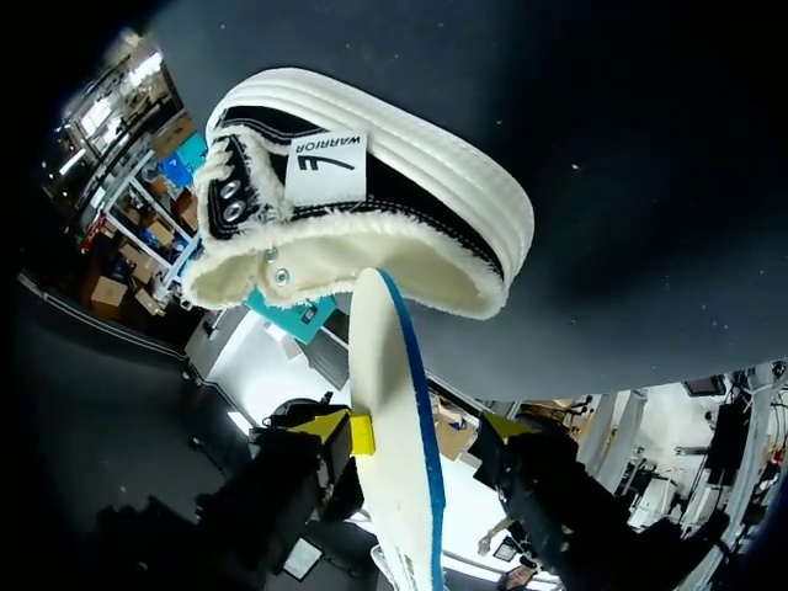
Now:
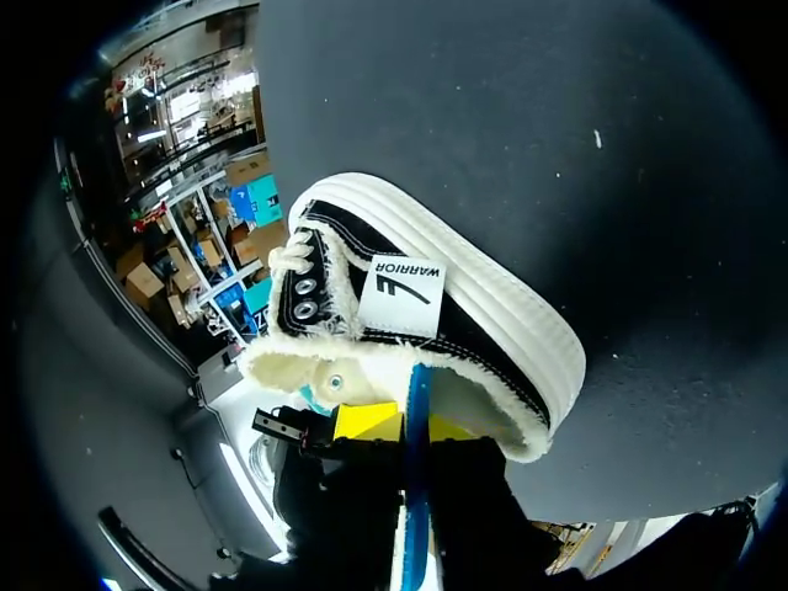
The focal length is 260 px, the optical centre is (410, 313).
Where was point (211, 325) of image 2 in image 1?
[183, 302]
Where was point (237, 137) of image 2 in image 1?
[155, 114]
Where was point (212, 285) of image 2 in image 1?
[172, 262]
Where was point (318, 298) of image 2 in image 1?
[244, 195]
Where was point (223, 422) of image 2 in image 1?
[225, 391]
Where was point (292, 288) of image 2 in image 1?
[217, 196]
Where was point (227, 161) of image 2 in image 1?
[151, 140]
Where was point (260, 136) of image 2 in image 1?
[177, 102]
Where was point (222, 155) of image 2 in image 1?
[145, 137]
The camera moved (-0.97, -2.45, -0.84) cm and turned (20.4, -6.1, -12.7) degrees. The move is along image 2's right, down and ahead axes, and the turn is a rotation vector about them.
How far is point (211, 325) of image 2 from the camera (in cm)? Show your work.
In image 1: (183, 302)
Lens distortion: too large to triangulate
Depth by eye ≈ 251.1 cm
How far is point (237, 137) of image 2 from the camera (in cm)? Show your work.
In image 1: (155, 114)
Lens distortion: too large to triangulate
Depth by eye ≈ 160.9 cm
